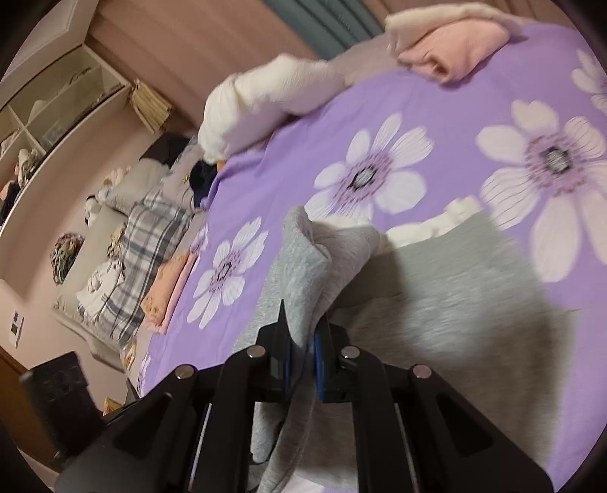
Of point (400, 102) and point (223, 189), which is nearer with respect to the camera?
point (400, 102)

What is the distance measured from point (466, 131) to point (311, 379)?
13.22 inches

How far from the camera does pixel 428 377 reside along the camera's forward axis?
60mm

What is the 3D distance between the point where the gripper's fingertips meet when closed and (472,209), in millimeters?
174

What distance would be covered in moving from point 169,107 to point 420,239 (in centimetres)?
168.6

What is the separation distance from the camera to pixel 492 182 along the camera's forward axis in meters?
0.18

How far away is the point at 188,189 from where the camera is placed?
0.93m

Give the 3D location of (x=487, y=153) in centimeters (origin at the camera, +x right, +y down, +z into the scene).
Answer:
(21.9, -11.3, 19.7)

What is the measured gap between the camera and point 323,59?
92.7cm

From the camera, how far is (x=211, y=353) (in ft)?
1.11

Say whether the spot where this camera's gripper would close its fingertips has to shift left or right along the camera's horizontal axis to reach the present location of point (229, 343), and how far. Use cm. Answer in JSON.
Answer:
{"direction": "left", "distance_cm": 11.5}

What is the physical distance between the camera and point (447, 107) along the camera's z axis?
10.26 inches

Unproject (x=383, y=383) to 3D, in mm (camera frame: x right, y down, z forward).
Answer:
(25, 42, 61)

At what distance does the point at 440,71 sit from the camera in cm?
24.7

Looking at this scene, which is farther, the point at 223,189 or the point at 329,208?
the point at 223,189

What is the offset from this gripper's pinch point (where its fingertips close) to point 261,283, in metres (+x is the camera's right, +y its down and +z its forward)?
(-0.067, 0.017, 0.224)

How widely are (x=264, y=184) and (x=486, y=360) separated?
56.1 cm

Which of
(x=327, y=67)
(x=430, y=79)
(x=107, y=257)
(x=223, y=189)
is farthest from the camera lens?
(x=107, y=257)

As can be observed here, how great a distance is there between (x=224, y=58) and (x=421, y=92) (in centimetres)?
127.4

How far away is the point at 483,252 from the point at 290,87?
0.44 m

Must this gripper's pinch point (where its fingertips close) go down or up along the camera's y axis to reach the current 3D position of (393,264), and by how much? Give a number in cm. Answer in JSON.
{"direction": "up", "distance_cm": 2.3}

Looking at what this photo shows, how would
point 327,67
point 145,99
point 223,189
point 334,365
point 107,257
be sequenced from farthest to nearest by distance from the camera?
point 145,99 → point 107,257 → point 223,189 → point 327,67 → point 334,365

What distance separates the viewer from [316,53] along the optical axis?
2.959ft

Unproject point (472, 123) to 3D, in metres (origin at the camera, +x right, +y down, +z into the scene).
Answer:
(0.231, -0.173, 0.224)

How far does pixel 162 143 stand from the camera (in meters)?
1.27

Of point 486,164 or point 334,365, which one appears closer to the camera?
point 334,365

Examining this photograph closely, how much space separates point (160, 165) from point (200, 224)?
29.07 inches
